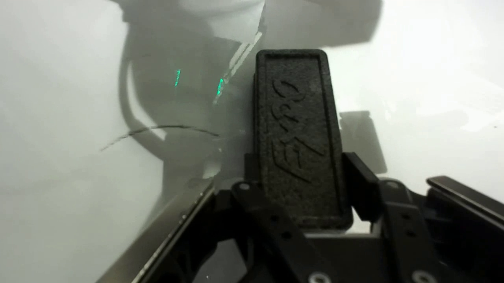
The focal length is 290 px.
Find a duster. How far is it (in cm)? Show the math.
Pixel: (303, 137)
Endpoints: (254, 146), (339, 134)
Span in pixels = √((339 - 254)² + (146 - 134)²) = 86 px
Actual span ≈ 4.7 cm
Depth = focal length · actual span / span in pixels = 290 · 4.7 / 86 = 15.8 cm
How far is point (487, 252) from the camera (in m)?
0.097
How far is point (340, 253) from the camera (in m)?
0.089
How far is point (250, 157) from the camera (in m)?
0.152
